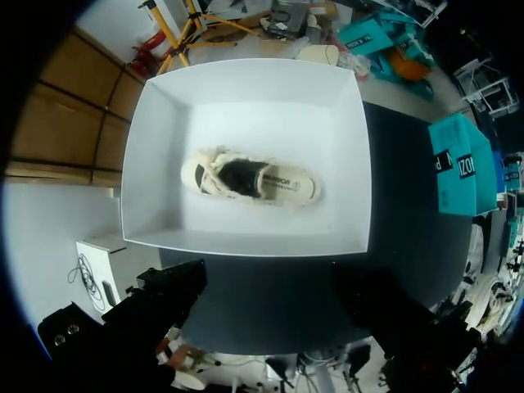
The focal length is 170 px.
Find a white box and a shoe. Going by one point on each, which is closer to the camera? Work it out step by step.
White box: pixel (293, 112), depth ≈ 34.2 cm
Shoe: pixel (217, 172), depth ≈ 27.6 cm
Depths: 27.6 < 34.2
Closer to the camera: shoe
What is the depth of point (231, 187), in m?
0.270
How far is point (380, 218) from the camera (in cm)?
34.4
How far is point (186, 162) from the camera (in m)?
0.295
